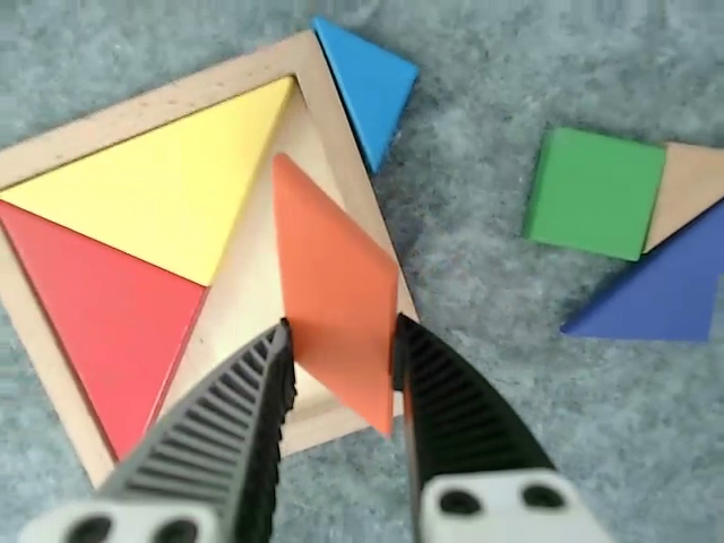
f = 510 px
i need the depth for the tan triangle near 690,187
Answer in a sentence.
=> The camera is separated from the tan triangle near 690,187 by 15.2 cm.
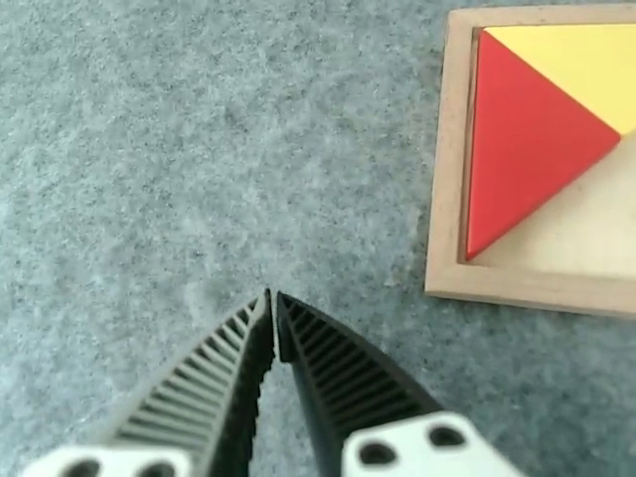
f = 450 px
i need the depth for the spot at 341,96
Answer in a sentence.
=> The camera is separated from the spot at 341,96 by 18.0 cm.
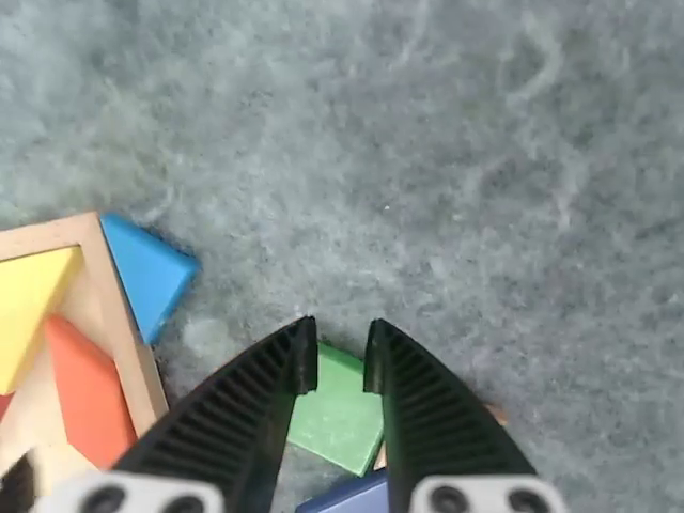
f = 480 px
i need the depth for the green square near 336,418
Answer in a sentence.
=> The camera is separated from the green square near 336,418 by 16.5 cm.
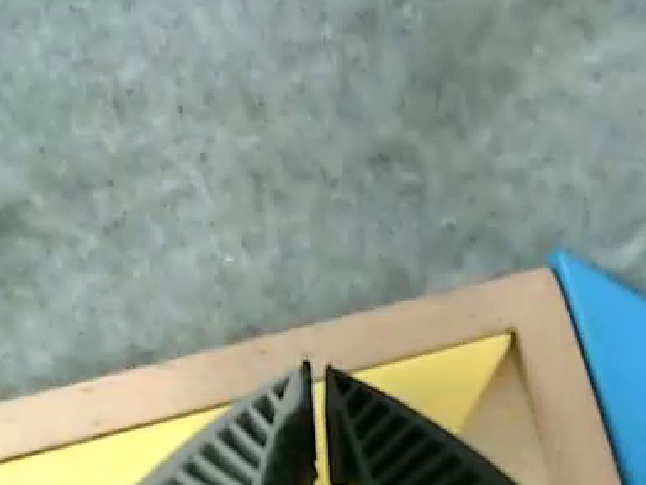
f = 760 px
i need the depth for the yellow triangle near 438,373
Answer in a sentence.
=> The camera is separated from the yellow triangle near 438,373 by 12.6 cm.
